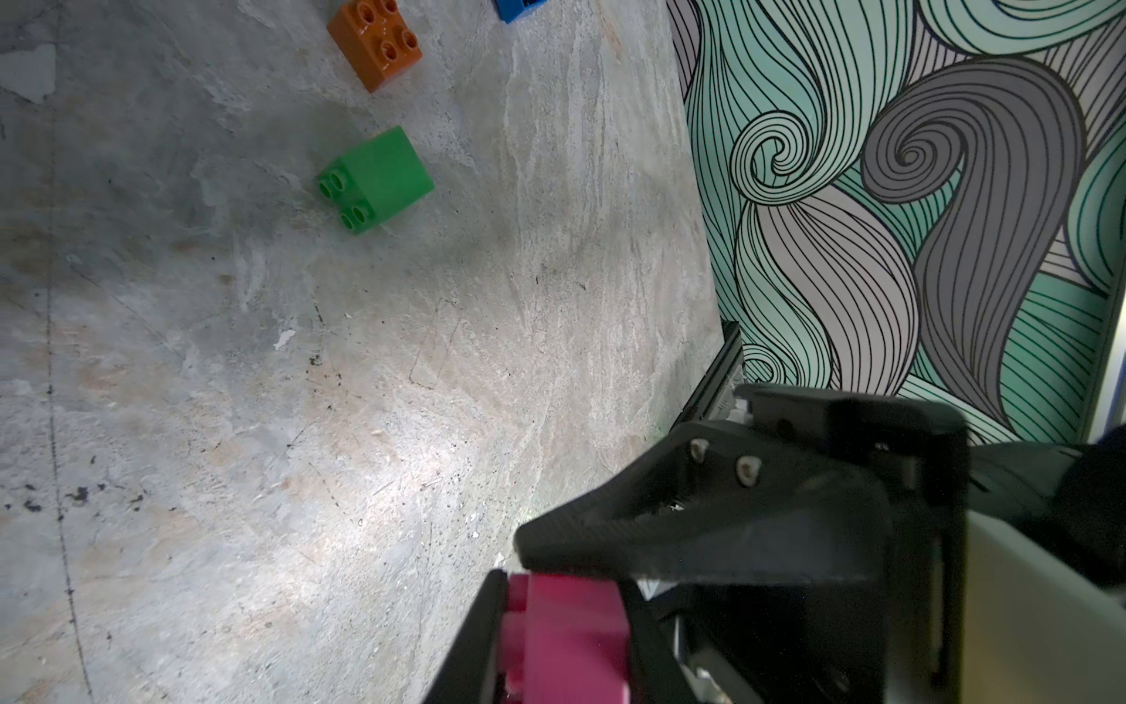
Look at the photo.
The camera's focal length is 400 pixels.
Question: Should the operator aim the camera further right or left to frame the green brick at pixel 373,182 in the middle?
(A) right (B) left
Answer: (B)

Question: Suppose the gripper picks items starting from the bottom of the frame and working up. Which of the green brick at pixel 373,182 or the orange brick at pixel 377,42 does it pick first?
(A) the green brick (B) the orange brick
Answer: (A)

